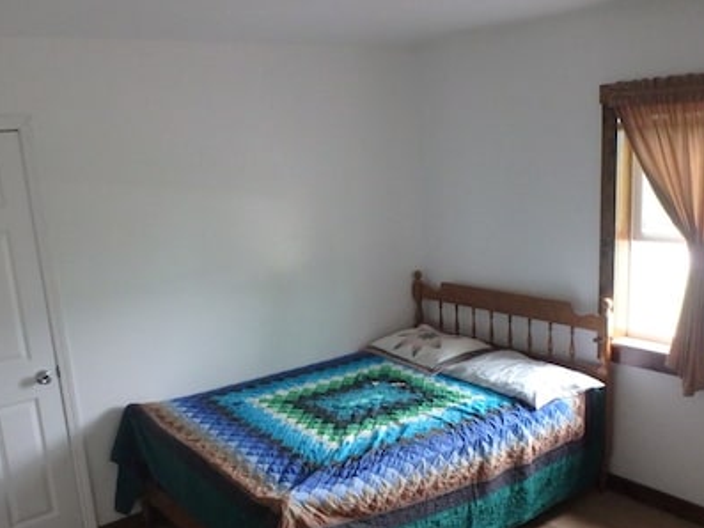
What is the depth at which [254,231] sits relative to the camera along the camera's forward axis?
3.72 m

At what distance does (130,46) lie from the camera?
10.6 ft

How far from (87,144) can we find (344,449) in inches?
71.7

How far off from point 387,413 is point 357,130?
1.78 metres

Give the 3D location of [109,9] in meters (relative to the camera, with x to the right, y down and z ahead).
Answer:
(-0.92, -0.95, 2.59)

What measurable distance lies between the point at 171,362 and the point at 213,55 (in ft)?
5.20

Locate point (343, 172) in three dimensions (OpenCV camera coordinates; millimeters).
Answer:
(-55, -536, 4068)

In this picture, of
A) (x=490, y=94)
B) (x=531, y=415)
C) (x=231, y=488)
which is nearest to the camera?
(x=231, y=488)

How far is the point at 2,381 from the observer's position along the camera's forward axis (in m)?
2.98

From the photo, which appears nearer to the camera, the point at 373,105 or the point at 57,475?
the point at 57,475

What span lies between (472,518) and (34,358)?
2.09 m

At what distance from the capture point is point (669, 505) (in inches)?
129

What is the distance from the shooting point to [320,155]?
13.0ft

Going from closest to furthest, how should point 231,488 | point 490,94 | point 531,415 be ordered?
point 231,488
point 531,415
point 490,94

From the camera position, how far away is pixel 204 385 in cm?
362

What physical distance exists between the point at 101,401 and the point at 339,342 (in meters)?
1.47

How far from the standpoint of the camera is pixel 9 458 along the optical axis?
3.02 meters

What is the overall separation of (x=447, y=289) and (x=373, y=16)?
69.4 inches

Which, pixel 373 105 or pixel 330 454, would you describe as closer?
pixel 330 454

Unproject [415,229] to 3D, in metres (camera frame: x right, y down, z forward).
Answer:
(0.41, -0.22, 4.44)

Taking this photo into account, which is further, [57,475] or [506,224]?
[506,224]

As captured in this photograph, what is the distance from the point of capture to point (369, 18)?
10.5 feet

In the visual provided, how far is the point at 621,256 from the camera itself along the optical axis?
11.1 ft
